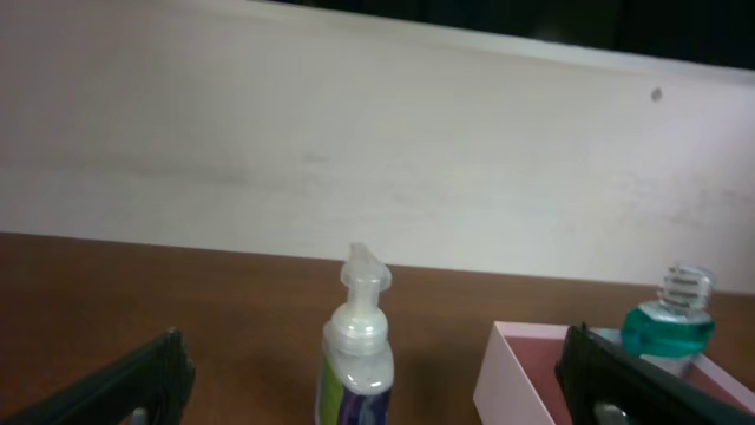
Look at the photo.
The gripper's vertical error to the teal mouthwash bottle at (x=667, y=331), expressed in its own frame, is 15.7 centimetres down.
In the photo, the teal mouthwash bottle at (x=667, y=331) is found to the right of the gripper.
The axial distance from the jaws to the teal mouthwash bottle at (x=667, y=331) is 17.3 centimetres.
